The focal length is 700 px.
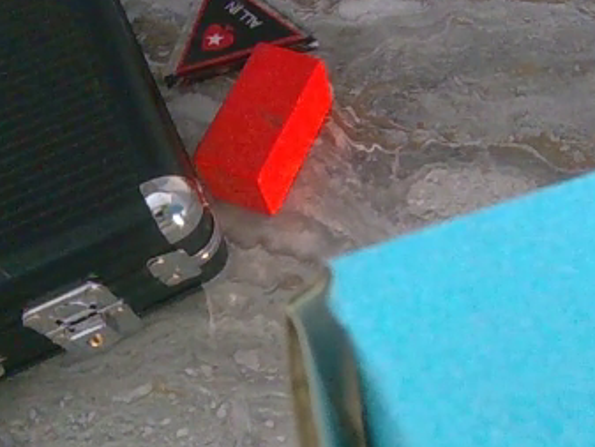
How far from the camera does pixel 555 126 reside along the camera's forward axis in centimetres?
28.8

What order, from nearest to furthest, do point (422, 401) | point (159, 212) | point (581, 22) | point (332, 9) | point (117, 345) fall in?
point (422, 401) → point (159, 212) → point (117, 345) → point (581, 22) → point (332, 9)

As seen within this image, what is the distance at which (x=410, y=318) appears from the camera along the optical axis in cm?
6.7

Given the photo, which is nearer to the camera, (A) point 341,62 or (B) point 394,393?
(B) point 394,393

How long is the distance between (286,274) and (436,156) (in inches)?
3.17

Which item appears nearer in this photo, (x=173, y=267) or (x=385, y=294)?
(x=385, y=294)

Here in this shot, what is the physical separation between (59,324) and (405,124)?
6.22 inches

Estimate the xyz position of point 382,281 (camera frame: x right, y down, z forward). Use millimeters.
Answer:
(9, 6, 71)

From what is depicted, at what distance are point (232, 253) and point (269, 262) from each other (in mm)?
16

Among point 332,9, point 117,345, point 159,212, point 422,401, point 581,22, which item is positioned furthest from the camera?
point 332,9

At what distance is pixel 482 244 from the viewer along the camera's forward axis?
72mm

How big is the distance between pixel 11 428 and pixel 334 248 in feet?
0.449

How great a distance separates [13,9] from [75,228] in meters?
0.094

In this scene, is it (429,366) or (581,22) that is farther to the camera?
(581,22)

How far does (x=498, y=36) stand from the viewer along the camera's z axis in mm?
314

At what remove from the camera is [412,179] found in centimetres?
28.7

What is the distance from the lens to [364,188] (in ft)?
0.949

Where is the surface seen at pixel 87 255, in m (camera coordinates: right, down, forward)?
(-0.064, 0.010, 0.225)

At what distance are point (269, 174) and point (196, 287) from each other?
0.050 meters

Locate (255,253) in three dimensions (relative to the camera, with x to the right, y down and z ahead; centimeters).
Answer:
(-1.6, 1.2, 28.4)

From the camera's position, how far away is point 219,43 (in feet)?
1.067

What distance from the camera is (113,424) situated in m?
0.261

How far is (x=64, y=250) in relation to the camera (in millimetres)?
224
